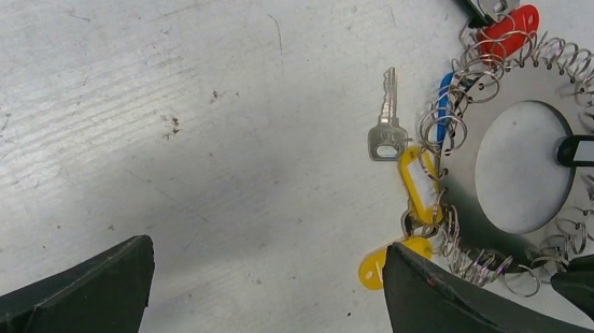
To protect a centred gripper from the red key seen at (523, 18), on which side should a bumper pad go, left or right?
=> Right
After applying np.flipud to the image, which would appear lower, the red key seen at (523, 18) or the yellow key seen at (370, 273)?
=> The red key
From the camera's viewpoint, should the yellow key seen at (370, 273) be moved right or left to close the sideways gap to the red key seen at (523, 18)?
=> Right
